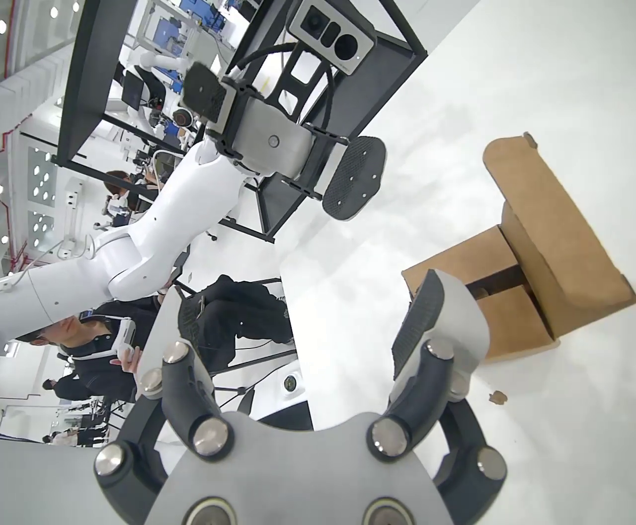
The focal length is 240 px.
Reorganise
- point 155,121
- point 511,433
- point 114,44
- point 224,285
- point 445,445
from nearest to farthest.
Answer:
1. point 511,433
2. point 445,445
3. point 114,44
4. point 224,285
5. point 155,121

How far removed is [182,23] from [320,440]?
5112 millimetres

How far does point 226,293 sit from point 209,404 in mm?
972

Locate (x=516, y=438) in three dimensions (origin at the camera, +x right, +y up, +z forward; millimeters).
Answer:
(171, -147, 183)

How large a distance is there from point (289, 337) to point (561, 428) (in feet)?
3.28

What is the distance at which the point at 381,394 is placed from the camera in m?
0.28

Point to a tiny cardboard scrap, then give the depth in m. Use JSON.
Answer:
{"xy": [497, 396], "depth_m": 0.201}

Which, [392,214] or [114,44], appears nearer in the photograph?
[392,214]

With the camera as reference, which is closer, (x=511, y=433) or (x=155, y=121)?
(x=511, y=433)

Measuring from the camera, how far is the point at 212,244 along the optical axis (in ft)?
7.75

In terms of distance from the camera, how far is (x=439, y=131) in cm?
30.8

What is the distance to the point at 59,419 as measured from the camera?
8.929 ft

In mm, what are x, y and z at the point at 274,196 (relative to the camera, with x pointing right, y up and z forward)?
(-163, 275, 1044)

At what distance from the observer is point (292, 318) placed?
43.2 centimetres

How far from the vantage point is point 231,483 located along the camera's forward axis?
51mm

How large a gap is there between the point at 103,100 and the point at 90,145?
453.0cm

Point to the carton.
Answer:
(546,268)

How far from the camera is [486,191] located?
0.818 ft

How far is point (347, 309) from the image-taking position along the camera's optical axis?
1.145 feet
